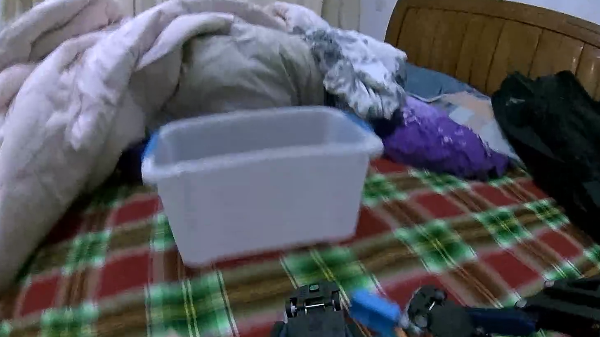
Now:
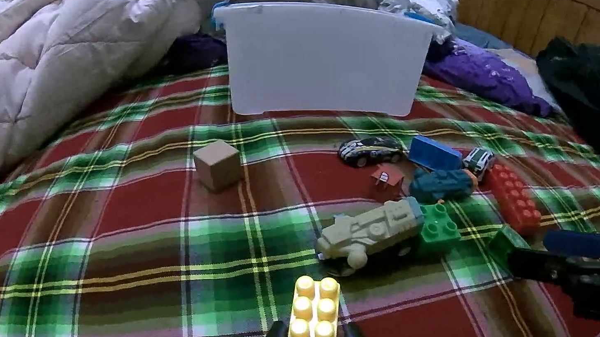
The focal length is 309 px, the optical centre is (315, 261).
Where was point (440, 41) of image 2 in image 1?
[388, 117]
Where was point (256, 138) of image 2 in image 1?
[206, 304]
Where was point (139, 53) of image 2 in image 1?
[89, 174]
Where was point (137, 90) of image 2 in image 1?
[94, 210]
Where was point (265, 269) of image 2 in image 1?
out of view
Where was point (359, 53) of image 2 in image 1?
[294, 193]
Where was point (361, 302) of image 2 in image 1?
out of view
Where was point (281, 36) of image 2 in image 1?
[213, 193]
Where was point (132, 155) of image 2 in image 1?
[101, 323]
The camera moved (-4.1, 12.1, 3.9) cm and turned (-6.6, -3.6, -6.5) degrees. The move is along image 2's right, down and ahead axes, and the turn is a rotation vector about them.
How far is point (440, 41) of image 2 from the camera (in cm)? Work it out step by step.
In image 1: (388, 117)
Lens distortion: too large to triangulate
Estimated depth ~ 49.2 cm
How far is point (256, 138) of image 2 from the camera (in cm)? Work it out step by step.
In image 1: (206, 304)
Lens distortion: too large to triangulate
Estimated depth ~ 28.9 cm
